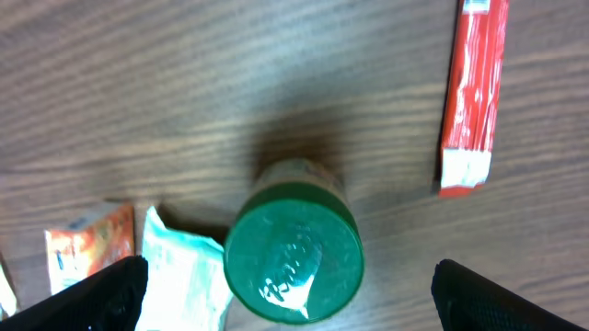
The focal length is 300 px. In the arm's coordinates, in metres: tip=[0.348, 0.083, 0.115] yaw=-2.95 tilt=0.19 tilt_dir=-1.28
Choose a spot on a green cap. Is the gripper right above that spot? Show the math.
Green cap: at (293, 245)
Spot straight below the gripper: (293, 226)
Error right in the image ≈ -0.001 m
Error up in the image ≈ -0.008 m
Image right, in the arm's axes = (cos(yaw), sin(yaw)) = (cos(-2.95), sin(-2.95)) = (-0.982, -0.190)
Image up, in the arm's axes = (-sin(yaw), cos(yaw)) = (0.190, -0.982)
Move = error right × image right + error up × image up = -0.001 × (-0.982, -0.190) + (-0.008) × (0.190, -0.982) = (-0.001, 0.008) m
Target = tip + move = (0.348, 0.083) + (-0.001, 0.008) = (0.347, 0.091) m
Length of the move = √((-0.001)² + 0.008²) = 0.008 m
Lined up (within 0.02 m)? 0.008 < 0.02, so yes
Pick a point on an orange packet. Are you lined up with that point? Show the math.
Orange packet: at (93, 243)
Spot straight below the gripper: (293, 226)
Error right in the image ≈ -0.124 m
Error up in the image ≈ -0.035 m
Image right, in the arm's axes = (cos(yaw), sin(yaw)) = (cos(-2.95), sin(-2.95)) = (-0.982, -0.190)
Image up, in the arm's axes = (-sin(yaw), cos(yaw)) = (0.190, -0.982)
Move = error right × image right + error up × image up = -0.124 × (-0.982, -0.190) + (-0.035) × (0.190, -0.982) = (0.115, 0.058) m
Target = tip + move = (0.348, 0.083) + (0.115, 0.058) = (0.463, 0.141) m
Length of the move = √(0.115² + 0.058²) = 0.129 m
Lined up (within 0.02 m)? 0.129 ≥ 0.02, so no
